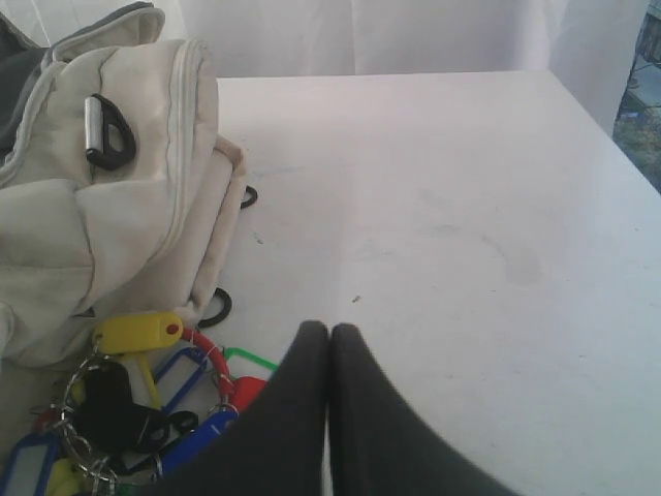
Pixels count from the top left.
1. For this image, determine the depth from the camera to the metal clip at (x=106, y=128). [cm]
28.6cm
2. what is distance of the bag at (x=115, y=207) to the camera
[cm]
23.8cm
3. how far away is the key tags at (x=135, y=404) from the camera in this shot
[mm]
272mm
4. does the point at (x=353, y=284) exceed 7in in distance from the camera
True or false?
True
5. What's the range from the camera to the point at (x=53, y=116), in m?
0.291m
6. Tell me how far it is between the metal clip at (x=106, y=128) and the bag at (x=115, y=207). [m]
0.071m
